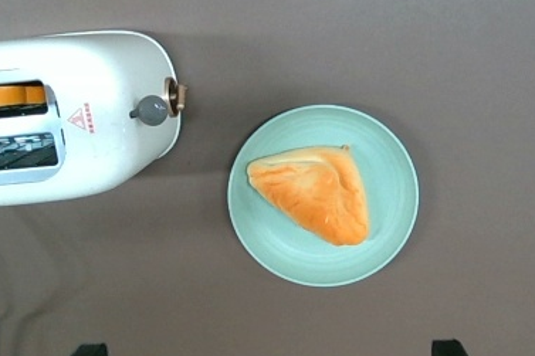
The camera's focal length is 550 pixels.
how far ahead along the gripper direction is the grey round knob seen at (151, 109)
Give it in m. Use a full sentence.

In the gripper's forward direction, the gap from the tips to the grey round knob seen at (151, 109) measures 0.286 metres.

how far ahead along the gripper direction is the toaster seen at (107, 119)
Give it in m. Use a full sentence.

In the gripper's forward direction, the gap from the tips to the toaster seen at (107, 119) measures 0.270 metres.

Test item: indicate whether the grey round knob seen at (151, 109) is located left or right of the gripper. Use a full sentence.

The grey round knob seen at (151, 109) is positioned to the gripper's left.

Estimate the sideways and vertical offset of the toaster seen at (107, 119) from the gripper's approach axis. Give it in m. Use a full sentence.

To center the toaster seen at (107, 119) on the tool axis, the gripper moves 0.147 metres left and 0.042 metres up.

